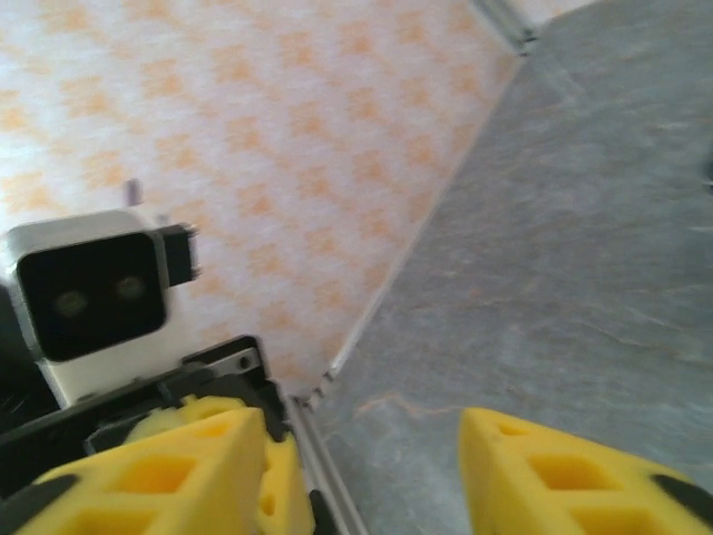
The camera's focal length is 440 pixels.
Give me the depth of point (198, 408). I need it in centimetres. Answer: 14.8
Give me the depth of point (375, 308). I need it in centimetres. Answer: 65.8
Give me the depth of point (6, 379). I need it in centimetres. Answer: 19.3
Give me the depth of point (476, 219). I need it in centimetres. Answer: 56.1
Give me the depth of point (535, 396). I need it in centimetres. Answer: 37.1
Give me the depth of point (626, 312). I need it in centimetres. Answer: 34.3
